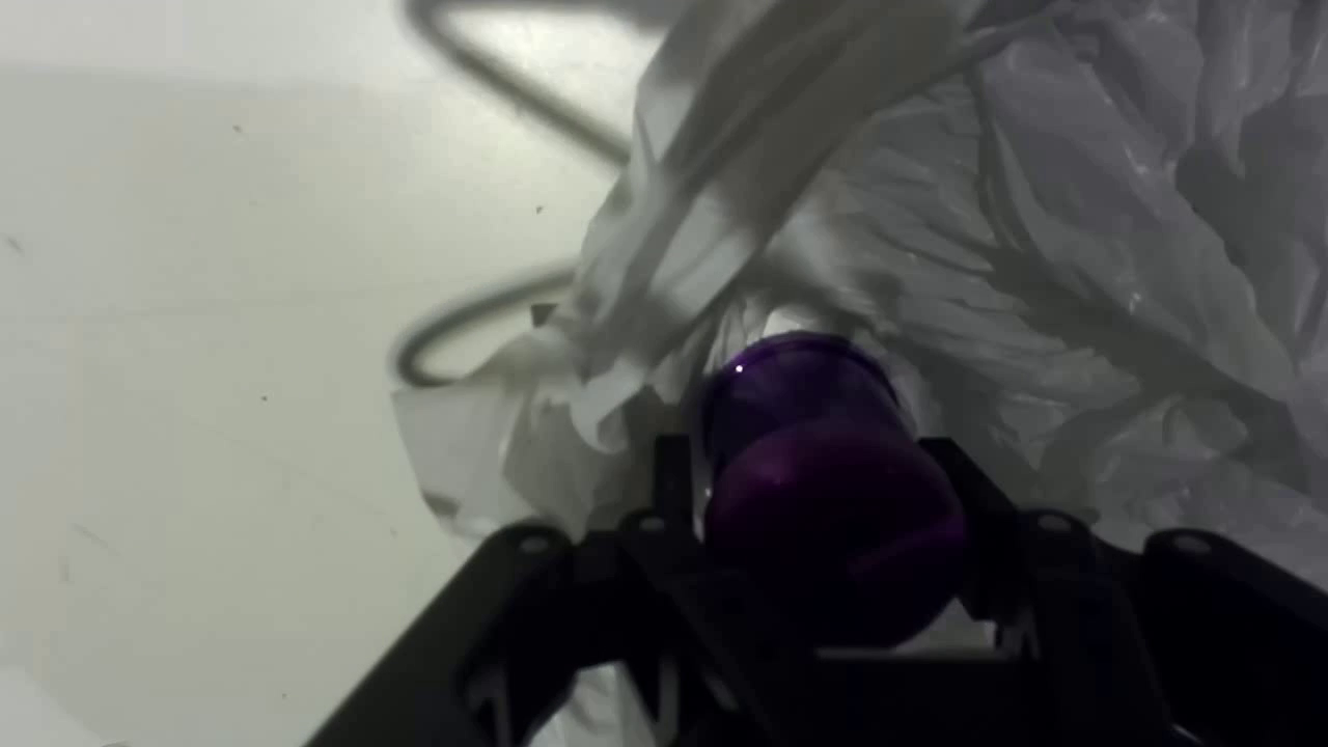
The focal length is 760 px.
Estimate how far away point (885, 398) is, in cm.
15.6
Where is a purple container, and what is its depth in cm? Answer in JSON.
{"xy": [832, 512], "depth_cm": 12.6}
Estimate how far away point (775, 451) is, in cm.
12.9
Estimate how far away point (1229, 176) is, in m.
0.14
